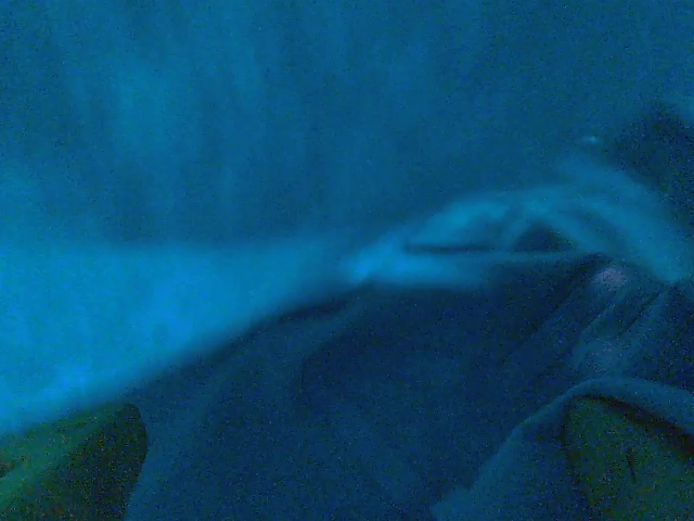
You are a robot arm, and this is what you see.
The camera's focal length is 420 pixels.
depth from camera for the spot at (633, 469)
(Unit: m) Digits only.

0.073

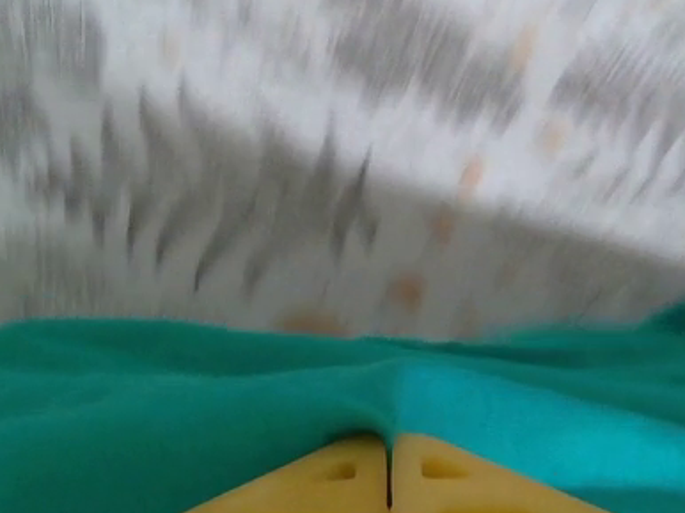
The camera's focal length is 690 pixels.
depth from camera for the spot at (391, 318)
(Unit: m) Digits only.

0.321

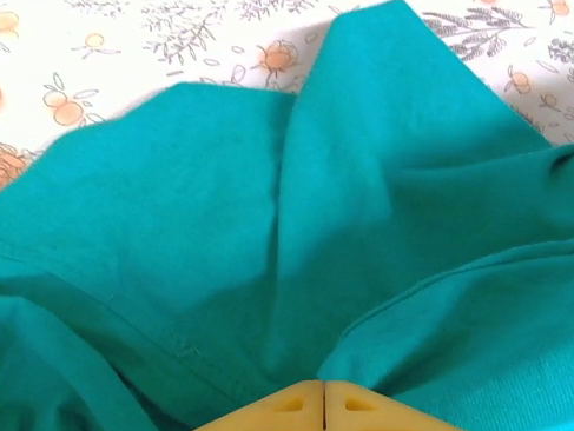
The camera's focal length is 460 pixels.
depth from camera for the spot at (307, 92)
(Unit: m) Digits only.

0.186

